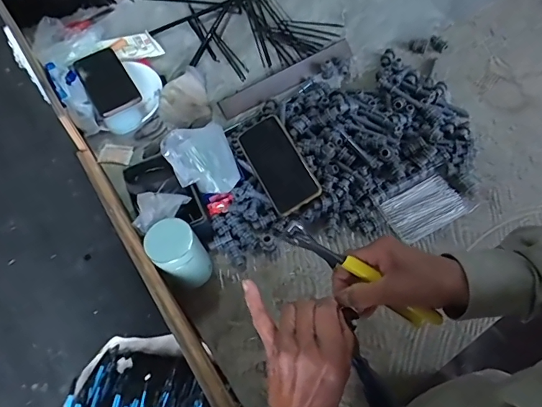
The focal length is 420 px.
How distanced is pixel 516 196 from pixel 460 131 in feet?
0.458

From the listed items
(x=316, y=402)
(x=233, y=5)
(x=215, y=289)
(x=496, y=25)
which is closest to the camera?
(x=316, y=402)

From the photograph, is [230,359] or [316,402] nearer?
[316,402]

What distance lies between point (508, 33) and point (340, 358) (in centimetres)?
74.5

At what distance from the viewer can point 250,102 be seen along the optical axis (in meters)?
0.784

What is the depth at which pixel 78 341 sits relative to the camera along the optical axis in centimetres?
135.4

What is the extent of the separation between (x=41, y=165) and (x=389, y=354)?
147.1 centimetres

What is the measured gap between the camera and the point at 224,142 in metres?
0.677

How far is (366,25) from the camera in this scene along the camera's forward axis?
838 millimetres

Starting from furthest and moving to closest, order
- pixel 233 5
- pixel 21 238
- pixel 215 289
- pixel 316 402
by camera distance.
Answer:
1. pixel 21 238
2. pixel 233 5
3. pixel 215 289
4. pixel 316 402

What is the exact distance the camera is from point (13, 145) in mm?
1652

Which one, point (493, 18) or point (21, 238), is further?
point (21, 238)

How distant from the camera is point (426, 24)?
2.719ft

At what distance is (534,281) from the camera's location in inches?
13.60

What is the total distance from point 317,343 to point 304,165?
1.166 ft

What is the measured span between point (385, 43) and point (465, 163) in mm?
311

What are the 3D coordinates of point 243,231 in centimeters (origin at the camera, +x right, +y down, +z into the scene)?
(-4.1, 4.3, 65.8)

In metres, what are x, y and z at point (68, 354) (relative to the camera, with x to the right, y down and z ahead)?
(-0.612, 0.459, 1.337)

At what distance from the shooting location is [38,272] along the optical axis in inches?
57.36

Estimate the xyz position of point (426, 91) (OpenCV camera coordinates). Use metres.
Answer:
(0.276, -0.198, 0.727)

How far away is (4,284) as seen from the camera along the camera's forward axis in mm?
1453

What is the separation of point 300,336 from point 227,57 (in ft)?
2.095

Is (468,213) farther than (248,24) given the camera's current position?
No
